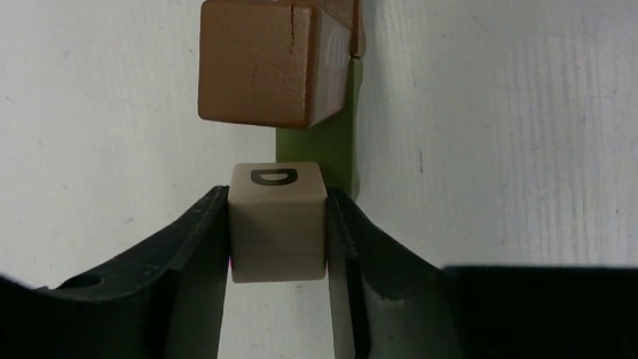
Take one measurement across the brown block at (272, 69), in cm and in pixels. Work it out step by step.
Real size ~ 3.0 cm
Edge pixels: (269, 125), (277, 1)
Size in the image = sqrt((277 - 269)**2 + (125 - 1)**2) = 124 px
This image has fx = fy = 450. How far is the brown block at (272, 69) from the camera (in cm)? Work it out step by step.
Depth = focal length * real size / size in the image = 450 * 3.0 / 124 = 10.9 cm
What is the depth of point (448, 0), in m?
0.185
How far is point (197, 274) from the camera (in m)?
0.093
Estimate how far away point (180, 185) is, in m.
0.225
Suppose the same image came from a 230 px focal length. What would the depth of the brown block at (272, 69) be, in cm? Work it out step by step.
Depth = focal length * real size / size in the image = 230 * 3.0 / 124 = 5.6 cm
